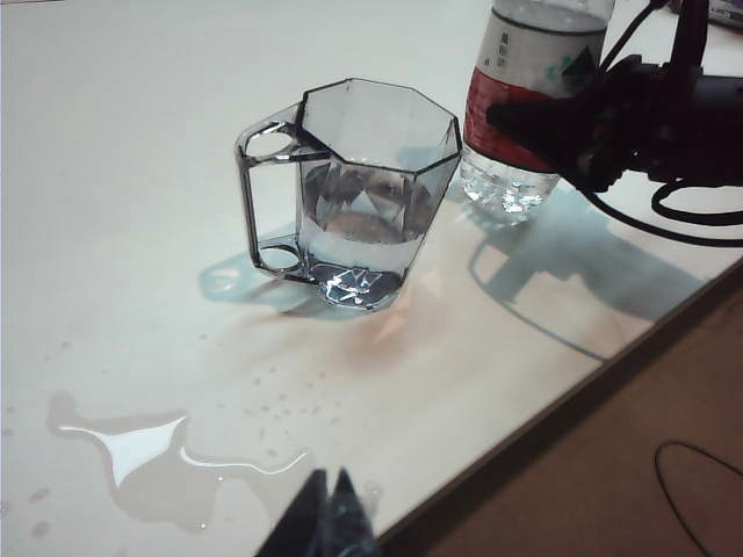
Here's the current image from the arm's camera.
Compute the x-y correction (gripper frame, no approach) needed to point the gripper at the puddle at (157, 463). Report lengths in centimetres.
left by 8.8 centimetres and down by 10.1 centimetres
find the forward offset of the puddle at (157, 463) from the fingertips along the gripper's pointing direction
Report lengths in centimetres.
9.6 centimetres
